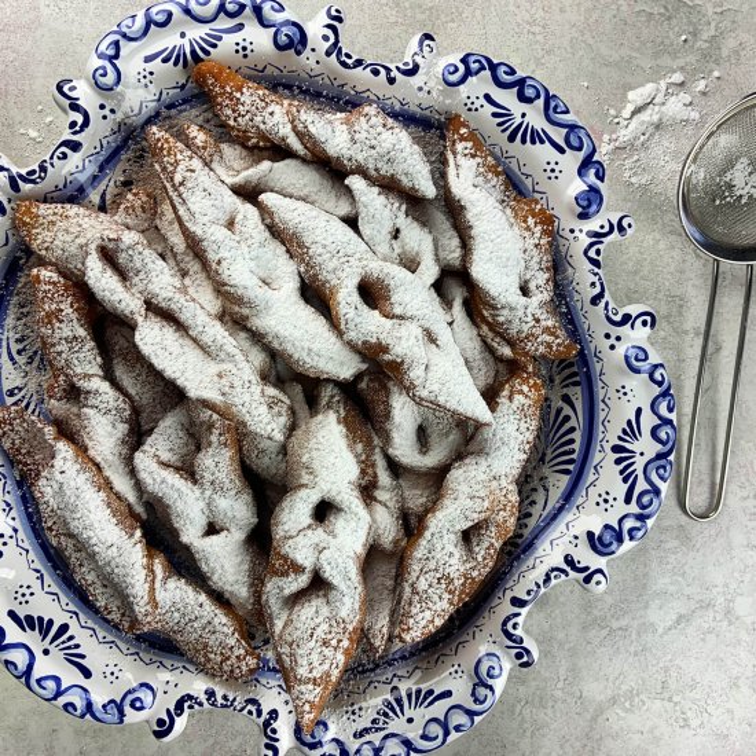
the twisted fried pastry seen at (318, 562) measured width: 1.4 inches.
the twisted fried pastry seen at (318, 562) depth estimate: 18.3 inches.
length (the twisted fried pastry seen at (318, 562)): 5.3 inches.
